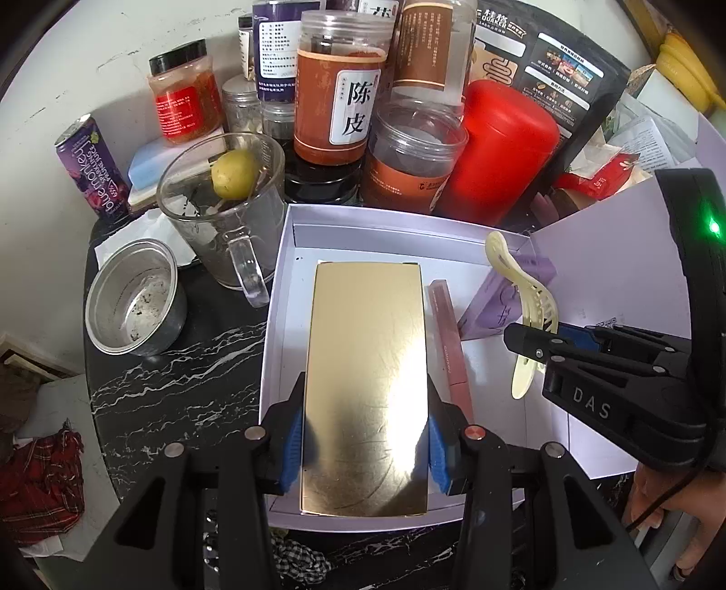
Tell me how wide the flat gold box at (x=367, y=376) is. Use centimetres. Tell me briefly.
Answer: Something like 4.4 centimetres.
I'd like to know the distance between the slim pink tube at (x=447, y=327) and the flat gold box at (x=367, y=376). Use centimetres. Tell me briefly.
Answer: ~14.6 centimetres
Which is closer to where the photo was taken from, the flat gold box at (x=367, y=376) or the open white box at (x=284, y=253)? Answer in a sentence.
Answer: Pretty sure it's the flat gold box.
